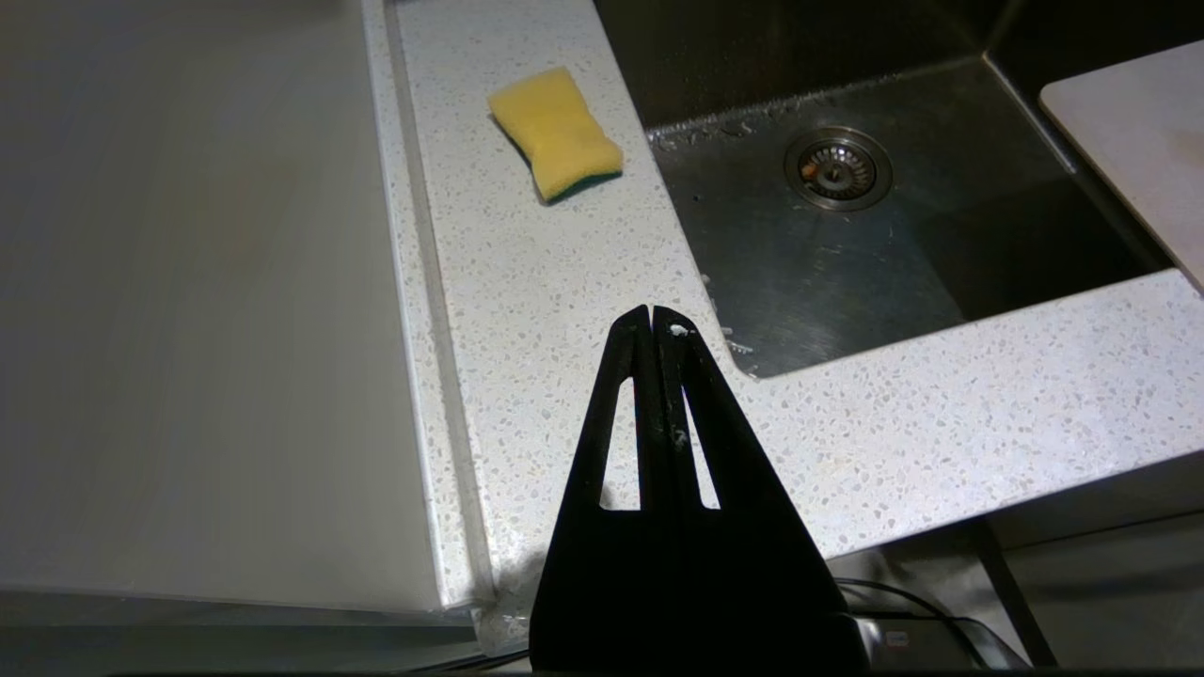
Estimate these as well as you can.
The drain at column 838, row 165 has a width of 0.117 meters.
